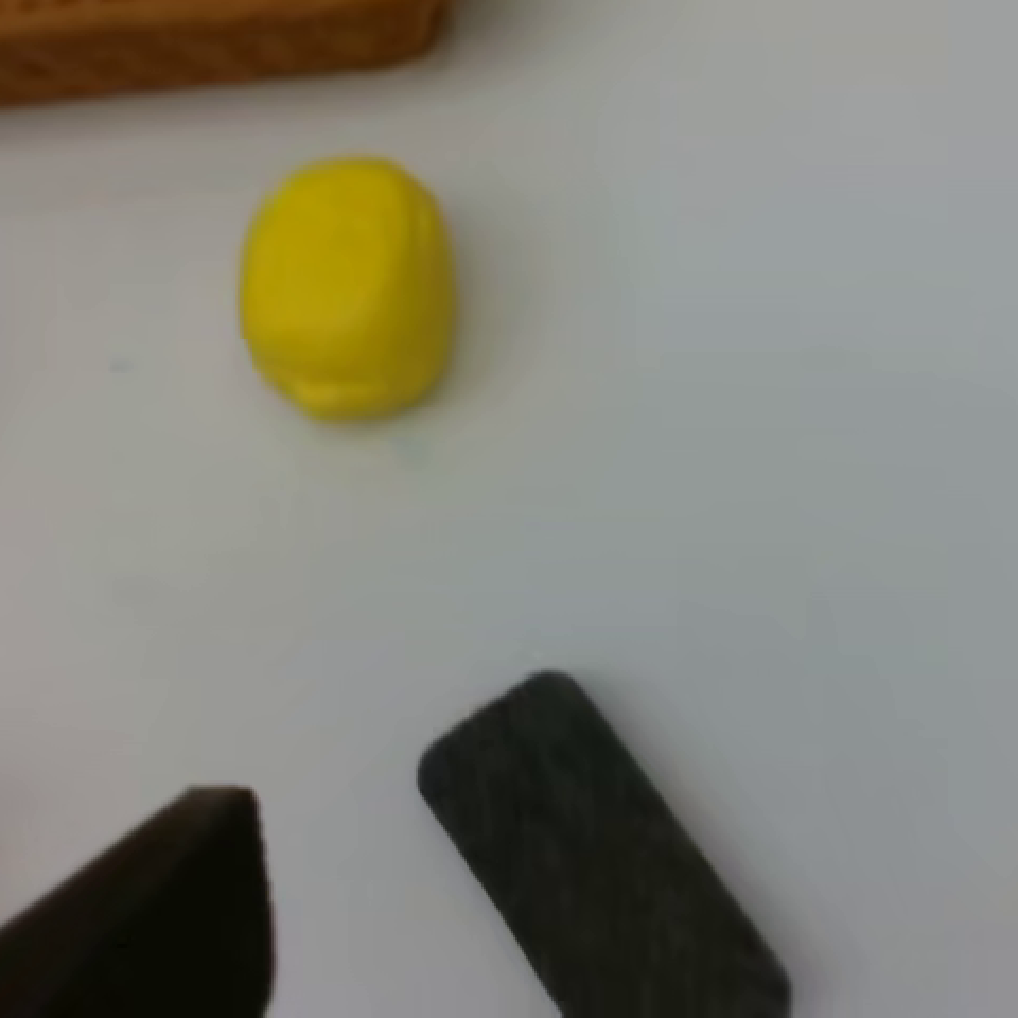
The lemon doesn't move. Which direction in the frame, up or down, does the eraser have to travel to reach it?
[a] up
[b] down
a
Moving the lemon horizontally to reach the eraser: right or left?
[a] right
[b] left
a
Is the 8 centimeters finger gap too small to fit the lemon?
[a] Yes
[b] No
b
